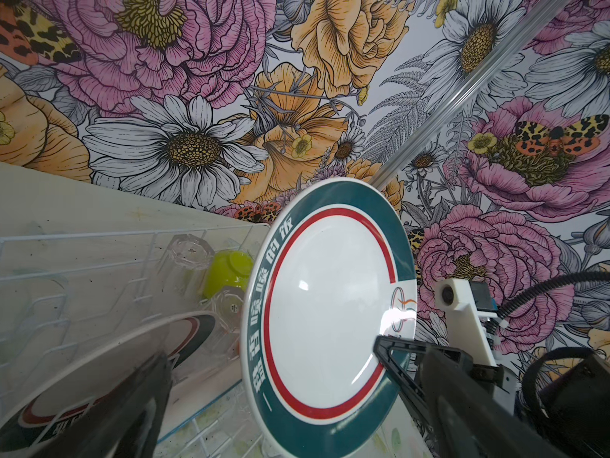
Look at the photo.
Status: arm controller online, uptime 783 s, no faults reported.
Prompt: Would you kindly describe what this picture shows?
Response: A robotic gripper holds a patterned plate above a white wire rack containing another plate and some cups, in front of a wall covered with large flowers.

Prompt: What's the range from the camera to the surface at (364,417) in inches?
Response: around 8.8 inches

Prompt: Relative to the surface at (330,213), how far back does the lime-green bowl seen at (226,269) sit in inches?
Response: around 9.2 inches

Prompt: Out of the surface at (184,404) and the white plate seen at (329,317), which is closer in?
Response: the surface at (184,404)

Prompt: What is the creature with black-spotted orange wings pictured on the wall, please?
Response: A butterfly or moth.

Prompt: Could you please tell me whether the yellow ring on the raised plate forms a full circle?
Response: The ring is red, not yellow.

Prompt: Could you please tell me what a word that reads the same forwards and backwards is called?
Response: A word that reads the same in both directions is called a palindrome.

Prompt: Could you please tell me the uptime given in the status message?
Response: The reported uptime is 783 s.

